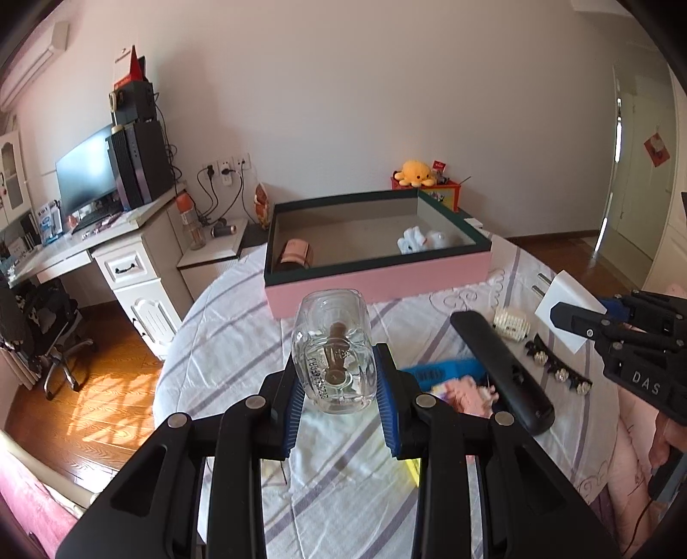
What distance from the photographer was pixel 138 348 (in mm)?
1194

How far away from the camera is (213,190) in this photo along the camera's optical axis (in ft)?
3.992

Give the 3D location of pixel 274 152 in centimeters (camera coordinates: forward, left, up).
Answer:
(118.6, 31.6, 65.6)

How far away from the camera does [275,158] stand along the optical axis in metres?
1.208

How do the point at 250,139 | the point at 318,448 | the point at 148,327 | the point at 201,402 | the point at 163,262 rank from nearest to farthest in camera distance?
the point at 318,448 → the point at 201,402 → the point at 163,262 → the point at 148,327 → the point at 250,139

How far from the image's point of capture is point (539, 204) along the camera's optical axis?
1596mm

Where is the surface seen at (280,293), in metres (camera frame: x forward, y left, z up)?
(0.280, 0.061, -0.011)

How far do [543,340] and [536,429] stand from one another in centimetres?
12.7

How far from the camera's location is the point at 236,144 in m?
1.123

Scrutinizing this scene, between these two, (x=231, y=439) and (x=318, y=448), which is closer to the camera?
(x=231, y=439)

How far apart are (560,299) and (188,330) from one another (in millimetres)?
378

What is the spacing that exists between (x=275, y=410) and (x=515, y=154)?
1996 mm

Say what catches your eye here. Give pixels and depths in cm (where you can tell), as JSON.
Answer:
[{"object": "white plug", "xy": [563, 297], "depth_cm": 13.4}, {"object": "pink box", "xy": [378, 284], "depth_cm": 29.4}, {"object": "clear glass bottle", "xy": [331, 344]}, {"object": "black remote", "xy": [500, 370], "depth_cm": 18.3}, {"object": "black hair clip", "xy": [558, 370]}, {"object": "desk", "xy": [107, 241]}]

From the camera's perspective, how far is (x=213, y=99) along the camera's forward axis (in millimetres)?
958

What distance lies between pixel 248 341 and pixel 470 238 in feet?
1.042

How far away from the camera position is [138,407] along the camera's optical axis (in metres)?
0.890

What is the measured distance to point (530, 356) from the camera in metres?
0.212

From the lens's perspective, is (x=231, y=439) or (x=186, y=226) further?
(x=186, y=226)
